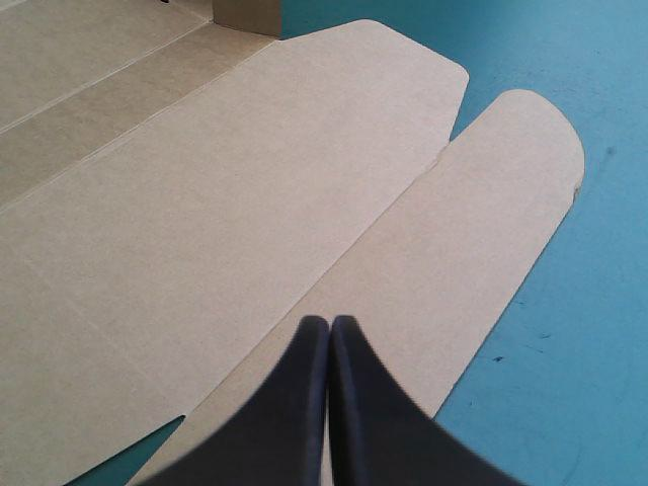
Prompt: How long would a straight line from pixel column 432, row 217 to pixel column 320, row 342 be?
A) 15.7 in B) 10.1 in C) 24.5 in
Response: B) 10.1 in

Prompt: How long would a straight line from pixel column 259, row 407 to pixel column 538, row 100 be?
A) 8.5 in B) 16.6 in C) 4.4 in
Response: B) 16.6 in

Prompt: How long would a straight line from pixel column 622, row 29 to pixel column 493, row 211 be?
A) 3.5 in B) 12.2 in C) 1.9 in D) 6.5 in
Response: B) 12.2 in

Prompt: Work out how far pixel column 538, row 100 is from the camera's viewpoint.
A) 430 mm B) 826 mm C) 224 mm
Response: A) 430 mm

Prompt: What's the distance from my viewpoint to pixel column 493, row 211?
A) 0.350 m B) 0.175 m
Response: A) 0.350 m

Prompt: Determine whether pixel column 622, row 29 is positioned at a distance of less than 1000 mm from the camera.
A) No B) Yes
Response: B) Yes

